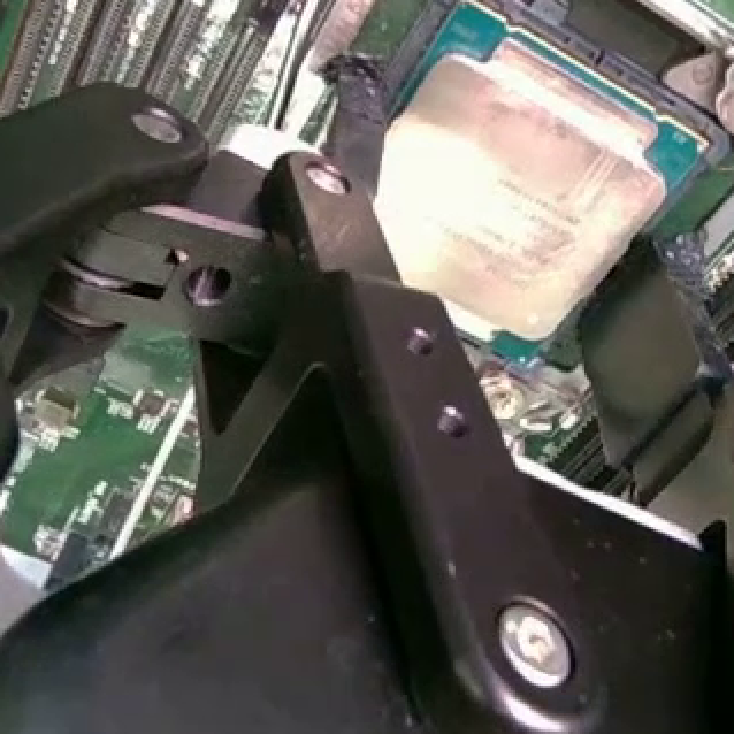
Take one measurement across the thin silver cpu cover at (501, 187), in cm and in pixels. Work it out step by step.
True size: about 4.3 cm
Endpoints: (398, 117), (613, 263)
Size in the image = sqrt((613 - 398)^2 + (263 - 117)^2) = 260 px
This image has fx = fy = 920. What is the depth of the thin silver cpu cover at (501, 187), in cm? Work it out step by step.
Depth = focal length * true size / size in the image = 920 * 4.3 / 260 = 15.2 cm
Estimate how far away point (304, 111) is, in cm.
14.5
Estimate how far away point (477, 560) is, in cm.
6.6
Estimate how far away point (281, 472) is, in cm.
7.6
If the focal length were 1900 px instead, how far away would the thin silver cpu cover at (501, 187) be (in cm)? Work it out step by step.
Depth = focal length * true size / size in the image = 1900 * 4.3 / 260 = 31.4 cm
